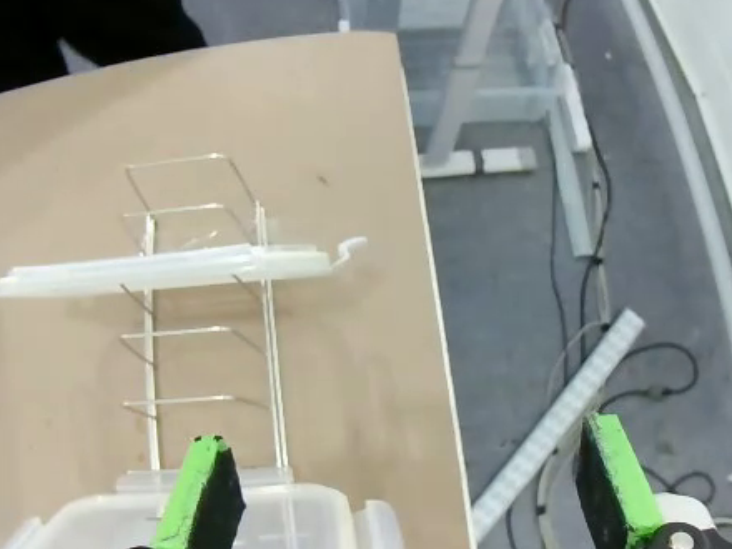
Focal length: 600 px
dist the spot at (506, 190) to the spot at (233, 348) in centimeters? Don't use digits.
One hundred sixteen centimetres.
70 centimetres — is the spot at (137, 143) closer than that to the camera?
Yes.
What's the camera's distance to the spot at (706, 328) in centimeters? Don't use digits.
One hundred thirty-seven centimetres.
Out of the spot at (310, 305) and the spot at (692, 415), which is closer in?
The spot at (310, 305).
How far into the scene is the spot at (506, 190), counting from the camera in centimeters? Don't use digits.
One hundred forty-six centimetres.
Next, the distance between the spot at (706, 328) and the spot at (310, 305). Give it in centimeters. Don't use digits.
One hundred thirty-one centimetres.
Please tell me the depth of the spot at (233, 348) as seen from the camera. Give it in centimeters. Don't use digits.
Forty-two centimetres.
